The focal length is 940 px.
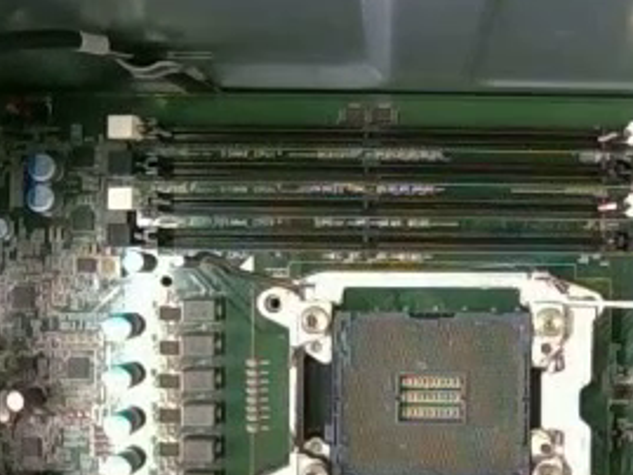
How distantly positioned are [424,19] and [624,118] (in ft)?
0.309

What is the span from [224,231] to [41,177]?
0.055m

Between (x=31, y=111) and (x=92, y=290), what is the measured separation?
0.185ft

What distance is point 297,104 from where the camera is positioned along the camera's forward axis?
11.22 inches

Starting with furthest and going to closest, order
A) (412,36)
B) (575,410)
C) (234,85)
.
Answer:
(234,85) → (575,410) → (412,36)

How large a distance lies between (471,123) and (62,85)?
12.1 centimetres

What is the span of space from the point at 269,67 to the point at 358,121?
0.032 metres

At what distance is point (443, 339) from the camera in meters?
0.276

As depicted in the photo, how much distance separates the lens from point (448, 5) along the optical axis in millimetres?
198

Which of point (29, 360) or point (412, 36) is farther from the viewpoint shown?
point (29, 360)

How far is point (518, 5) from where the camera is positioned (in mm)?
197

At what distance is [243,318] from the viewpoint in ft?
0.931

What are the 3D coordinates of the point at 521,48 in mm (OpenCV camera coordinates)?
(51, -47, 231)

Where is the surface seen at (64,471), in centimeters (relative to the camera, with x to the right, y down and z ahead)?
(-7.6, 7.1, 28.7)

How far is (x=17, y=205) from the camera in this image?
0.292 m

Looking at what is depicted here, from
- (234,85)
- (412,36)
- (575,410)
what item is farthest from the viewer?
(234,85)

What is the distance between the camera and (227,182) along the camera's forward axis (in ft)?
0.931

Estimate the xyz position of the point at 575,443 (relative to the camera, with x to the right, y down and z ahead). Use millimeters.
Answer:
(76, 60, 264)

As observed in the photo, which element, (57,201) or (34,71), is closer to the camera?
(34,71)

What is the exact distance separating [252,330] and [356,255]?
38mm

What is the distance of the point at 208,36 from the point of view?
24.3cm

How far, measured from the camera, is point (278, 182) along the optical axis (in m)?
0.284

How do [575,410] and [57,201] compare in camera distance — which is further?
[57,201]
